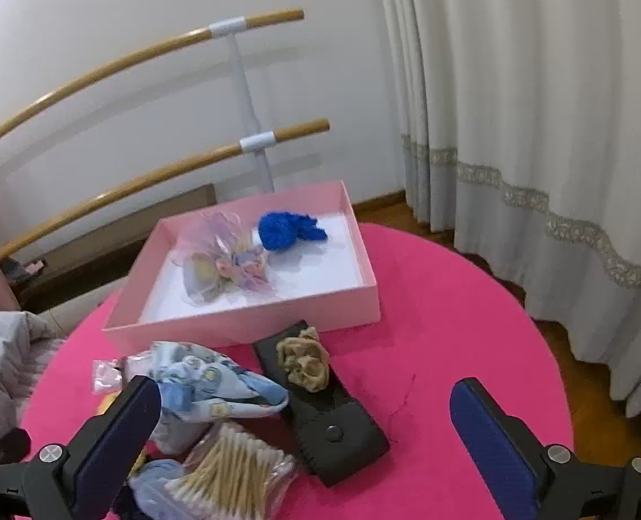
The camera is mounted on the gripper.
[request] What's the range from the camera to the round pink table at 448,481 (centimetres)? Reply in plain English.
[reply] The distance between the lens and the round pink table at 448,481 is 18.8 cm.
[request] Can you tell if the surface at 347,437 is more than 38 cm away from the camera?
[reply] no
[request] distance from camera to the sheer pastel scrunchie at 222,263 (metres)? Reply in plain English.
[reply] In camera coordinates, the sheer pastel scrunchie at 222,263 has a depth of 0.390 m.
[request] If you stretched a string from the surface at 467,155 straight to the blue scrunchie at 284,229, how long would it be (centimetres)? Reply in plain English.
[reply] The actual distance between the surface at 467,155 and the blue scrunchie at 284,229 is close to 102.0 cm.
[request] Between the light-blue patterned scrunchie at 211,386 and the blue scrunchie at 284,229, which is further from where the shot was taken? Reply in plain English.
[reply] Of the pair the blue scrunchie at 284,229 and the light-blue patterned scrunchie at 211,386, the one farther out is the blue scrunchie.
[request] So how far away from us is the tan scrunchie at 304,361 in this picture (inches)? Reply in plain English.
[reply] The tan scrunchie at 304,361 appears at a camera distance of 9.5 in.
